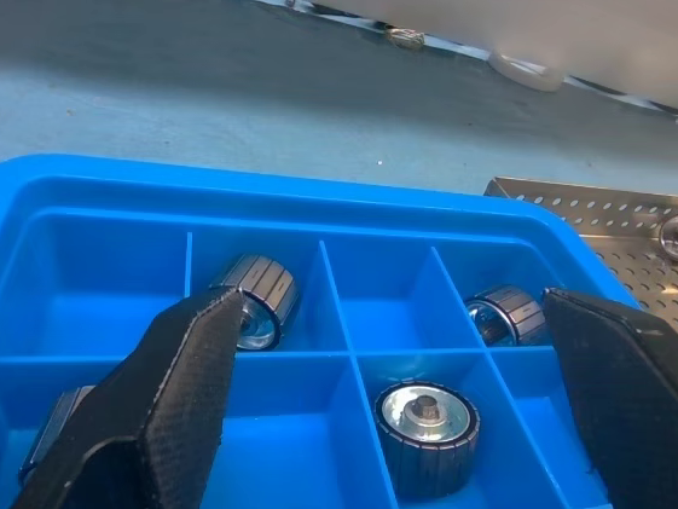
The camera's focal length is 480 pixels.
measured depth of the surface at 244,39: 44 cm.
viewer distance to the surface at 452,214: 21 cm.
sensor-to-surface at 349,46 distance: 50 cm.
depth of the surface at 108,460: 6 cm.
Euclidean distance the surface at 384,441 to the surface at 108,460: 11 cm.
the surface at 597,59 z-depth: 59 cm.
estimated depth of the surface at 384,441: 15 cm.
